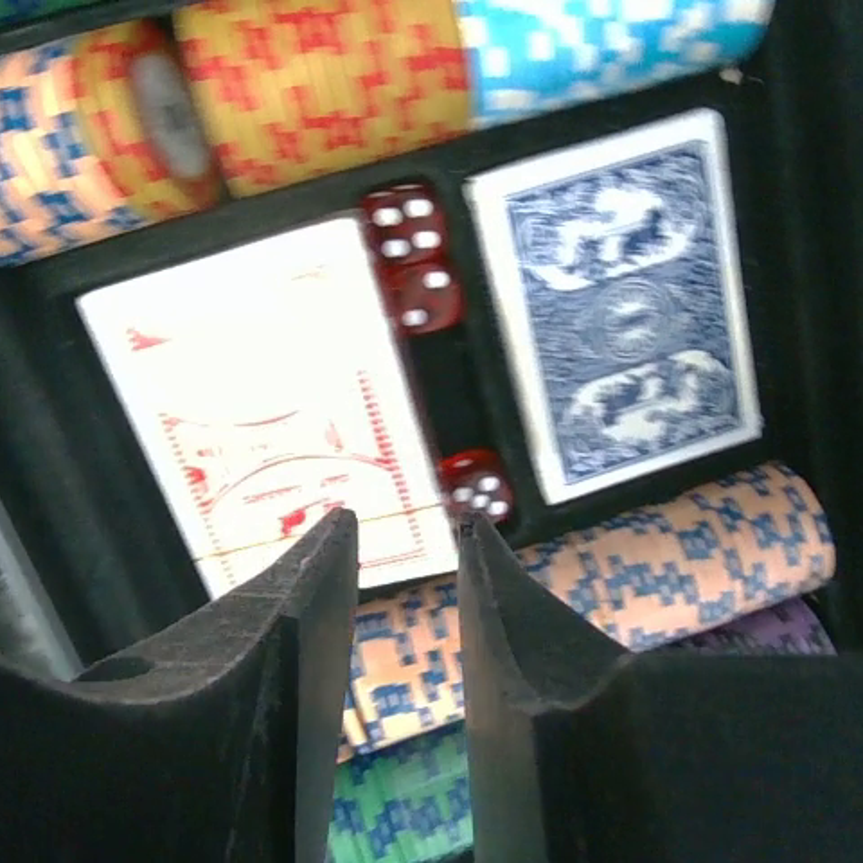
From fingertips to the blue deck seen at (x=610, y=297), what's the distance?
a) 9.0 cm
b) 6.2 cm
a) 9.0 cm
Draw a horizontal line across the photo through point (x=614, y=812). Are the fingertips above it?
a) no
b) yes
b) yes
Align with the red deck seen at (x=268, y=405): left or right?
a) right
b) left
b) left
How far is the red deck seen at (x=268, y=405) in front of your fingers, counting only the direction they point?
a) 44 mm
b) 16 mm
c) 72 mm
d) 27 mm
a) 44 mm
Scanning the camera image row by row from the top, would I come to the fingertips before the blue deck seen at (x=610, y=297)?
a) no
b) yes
a) no
